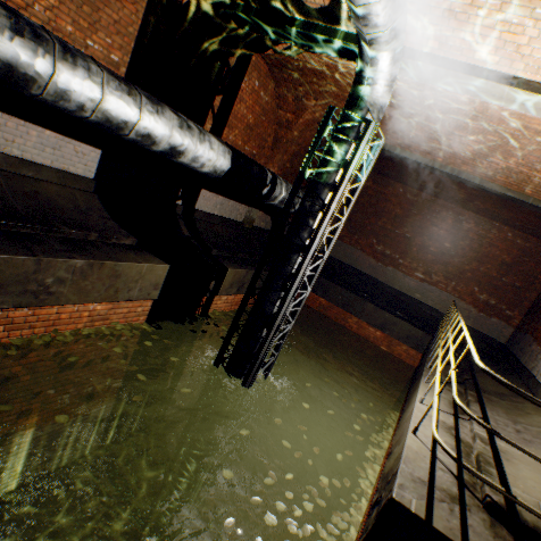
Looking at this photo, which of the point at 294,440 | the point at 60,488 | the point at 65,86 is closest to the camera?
the point at 65,86

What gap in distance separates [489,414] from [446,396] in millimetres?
714

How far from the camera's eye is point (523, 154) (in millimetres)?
7545

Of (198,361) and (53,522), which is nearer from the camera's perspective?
(53,522)

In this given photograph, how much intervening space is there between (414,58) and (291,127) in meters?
6.11

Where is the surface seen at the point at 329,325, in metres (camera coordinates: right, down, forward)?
(2.23, 2.14, 13.54)

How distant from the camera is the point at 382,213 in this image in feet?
49.3

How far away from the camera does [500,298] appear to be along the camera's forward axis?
1303cm

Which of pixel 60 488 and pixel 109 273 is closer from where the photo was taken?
pixel 109 273

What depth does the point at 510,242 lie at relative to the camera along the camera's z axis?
13.0m

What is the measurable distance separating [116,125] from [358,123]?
3.16 meters

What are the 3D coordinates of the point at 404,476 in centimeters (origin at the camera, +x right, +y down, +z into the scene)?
(129, 199, 328)

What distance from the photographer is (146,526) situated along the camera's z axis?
6.91 metres

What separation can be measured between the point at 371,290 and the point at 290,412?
5.72 meters

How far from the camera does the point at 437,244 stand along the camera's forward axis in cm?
1407

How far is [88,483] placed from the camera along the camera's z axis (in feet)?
22.4

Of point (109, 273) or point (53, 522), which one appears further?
point (53, 522)

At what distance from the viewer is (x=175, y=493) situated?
668cm

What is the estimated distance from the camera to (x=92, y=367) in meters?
6.19

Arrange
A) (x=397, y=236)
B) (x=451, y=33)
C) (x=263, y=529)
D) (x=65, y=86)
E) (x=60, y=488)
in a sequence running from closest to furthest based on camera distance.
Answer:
(x=65, y=86) < (x=451, y=33) < (x=60, y=488) < (x=263, y=529) < (x=397, y=236)

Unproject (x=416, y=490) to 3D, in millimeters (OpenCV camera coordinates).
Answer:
(1357, 2044, 3146)

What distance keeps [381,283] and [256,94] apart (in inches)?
337

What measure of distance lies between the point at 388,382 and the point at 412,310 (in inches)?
120
